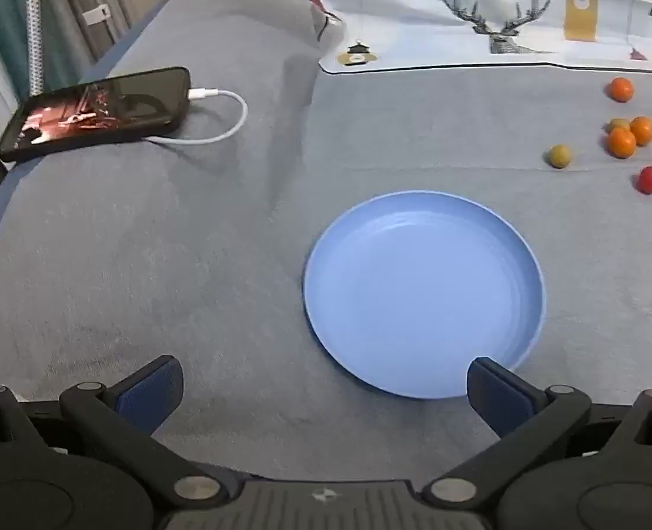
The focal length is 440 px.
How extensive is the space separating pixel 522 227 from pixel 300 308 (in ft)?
0.768

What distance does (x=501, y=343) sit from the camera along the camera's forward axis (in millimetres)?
326

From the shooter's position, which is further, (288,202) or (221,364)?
(288,202)

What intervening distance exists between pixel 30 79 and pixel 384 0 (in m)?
0.590

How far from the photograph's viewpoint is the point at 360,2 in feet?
1.971

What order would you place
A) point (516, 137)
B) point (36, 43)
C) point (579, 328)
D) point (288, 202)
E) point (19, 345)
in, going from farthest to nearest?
point (36, 43), point (516, 137), point (288, 202), point (579, 328), point (19, 345)

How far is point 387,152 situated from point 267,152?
0.154m

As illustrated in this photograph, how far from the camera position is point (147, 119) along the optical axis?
282 mm

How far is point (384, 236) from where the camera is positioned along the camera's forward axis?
1.300 feet

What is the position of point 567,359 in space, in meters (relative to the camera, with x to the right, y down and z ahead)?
(0.201, 0.079, 0.320)

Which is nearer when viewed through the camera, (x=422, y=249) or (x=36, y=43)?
(x=422, y=249)

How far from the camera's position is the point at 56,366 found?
0.665 ft

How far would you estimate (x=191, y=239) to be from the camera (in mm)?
286

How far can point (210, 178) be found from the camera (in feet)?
1.040

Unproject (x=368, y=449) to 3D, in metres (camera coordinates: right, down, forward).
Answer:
(0.030, 0.132, 0.293)

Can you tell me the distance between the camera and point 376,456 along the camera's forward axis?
291 millimetres

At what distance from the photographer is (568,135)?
1.549 ft

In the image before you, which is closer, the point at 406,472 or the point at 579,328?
the point at 406,472

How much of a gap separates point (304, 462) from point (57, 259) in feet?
0.666

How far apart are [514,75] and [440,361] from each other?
0.443 m

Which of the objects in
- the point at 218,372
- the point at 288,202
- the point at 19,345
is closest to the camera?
the point at 19,345

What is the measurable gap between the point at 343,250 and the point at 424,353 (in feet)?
0.379

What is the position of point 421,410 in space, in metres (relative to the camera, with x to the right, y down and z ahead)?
(0.071, 0.109, 0.309)
